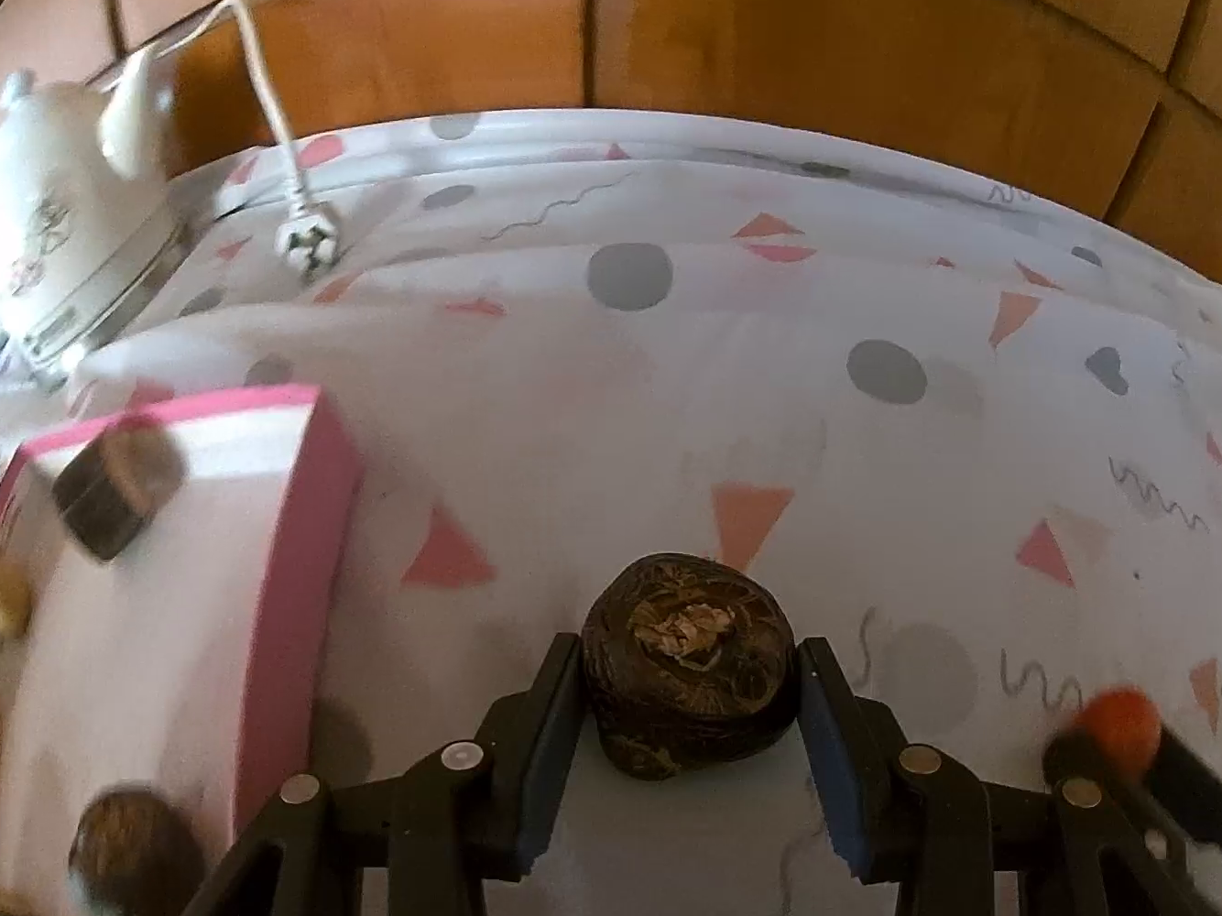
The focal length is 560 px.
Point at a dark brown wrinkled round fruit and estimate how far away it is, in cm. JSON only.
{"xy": [690, 677], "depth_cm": 10.0}
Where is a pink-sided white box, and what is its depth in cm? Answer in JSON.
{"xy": [263, 593], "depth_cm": 8.9}
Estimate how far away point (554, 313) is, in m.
0.183
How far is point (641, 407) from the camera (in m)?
0.169
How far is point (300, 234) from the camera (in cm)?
19.0
